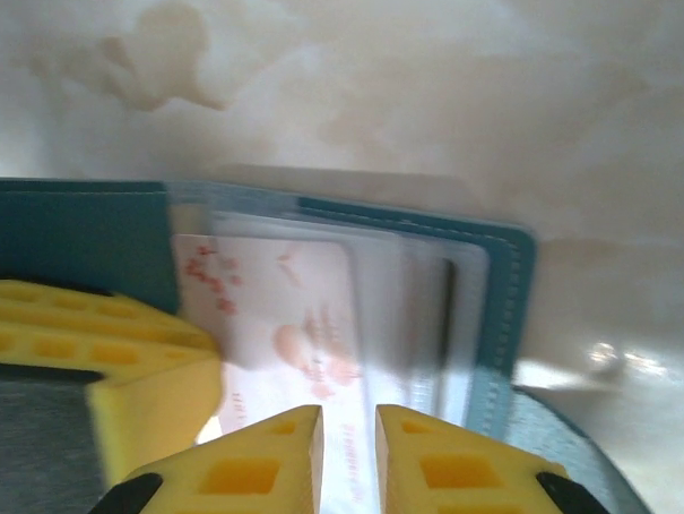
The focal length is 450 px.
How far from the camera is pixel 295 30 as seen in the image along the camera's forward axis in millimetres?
102

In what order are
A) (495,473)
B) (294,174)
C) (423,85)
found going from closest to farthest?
(495,473) < (423,85) < (294,174)

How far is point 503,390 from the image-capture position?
0.108 metres

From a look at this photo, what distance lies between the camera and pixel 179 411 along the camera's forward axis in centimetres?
10.3

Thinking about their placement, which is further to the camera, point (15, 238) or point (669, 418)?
point (15, 238)

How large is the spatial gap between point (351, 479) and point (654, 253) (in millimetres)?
104

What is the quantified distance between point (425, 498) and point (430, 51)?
8.1 centimetres

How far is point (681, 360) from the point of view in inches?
3.52

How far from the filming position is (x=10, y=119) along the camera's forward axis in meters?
0.159

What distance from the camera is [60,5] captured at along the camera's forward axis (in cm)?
13.1

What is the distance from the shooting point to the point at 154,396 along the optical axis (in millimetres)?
95

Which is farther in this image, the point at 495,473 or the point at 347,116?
the point at 347,116

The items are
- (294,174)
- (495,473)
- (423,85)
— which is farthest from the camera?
(294,174)

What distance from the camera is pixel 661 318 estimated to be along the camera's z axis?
0.290 ft

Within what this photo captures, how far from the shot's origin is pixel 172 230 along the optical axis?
120 millimetres

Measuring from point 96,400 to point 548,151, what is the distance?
10.0 centimetres

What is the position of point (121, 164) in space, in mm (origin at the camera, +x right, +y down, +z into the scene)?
(-70, -29, 142)

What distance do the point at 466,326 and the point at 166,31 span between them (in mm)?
109

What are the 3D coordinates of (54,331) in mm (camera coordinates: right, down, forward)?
(-62, 16, 96)

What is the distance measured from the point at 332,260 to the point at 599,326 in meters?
0.061

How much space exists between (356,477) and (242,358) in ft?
0.169

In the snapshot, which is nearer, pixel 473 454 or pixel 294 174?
pixel 473 454

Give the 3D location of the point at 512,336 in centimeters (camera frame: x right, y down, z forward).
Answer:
(3.9, 1.8, 10.2)
